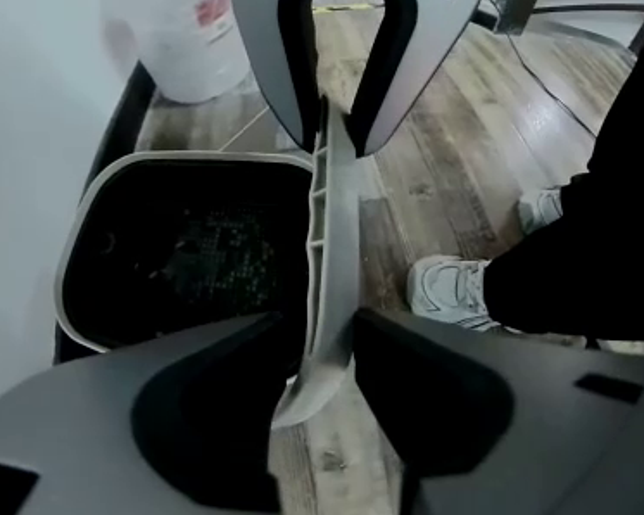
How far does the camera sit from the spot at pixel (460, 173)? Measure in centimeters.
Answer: 48.2 cm.
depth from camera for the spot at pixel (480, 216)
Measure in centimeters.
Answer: 45.5 cm.
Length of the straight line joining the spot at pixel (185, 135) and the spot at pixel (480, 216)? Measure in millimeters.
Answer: 655 mm.
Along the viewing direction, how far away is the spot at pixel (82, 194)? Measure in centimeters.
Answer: 35.6 cm.
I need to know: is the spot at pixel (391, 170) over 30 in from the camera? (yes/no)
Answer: No.
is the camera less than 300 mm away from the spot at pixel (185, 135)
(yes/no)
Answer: No.
